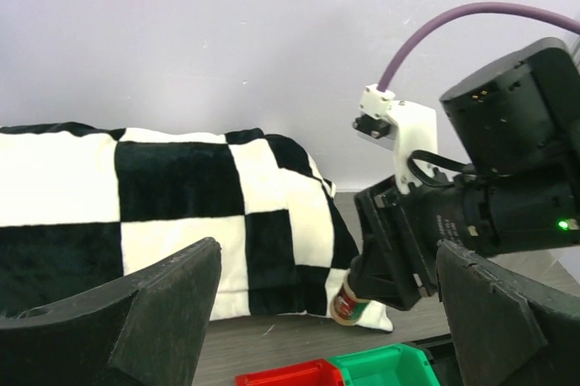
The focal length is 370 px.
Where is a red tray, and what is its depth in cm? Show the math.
Position in the image: (308, 383)
Edges: (235, 381), (343, 381)
Span in the image = 343 - 235 = 108 px
Real span ≈ 13.1 cm
Distance from the camera = focal length · real span / span in the image = 370 · 13.1 / 108 = 44.9 cm
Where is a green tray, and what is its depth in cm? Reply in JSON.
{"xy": [387, 373], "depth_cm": 53.2}
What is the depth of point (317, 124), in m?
0.756
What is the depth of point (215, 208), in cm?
46.9
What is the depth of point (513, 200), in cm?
22.0
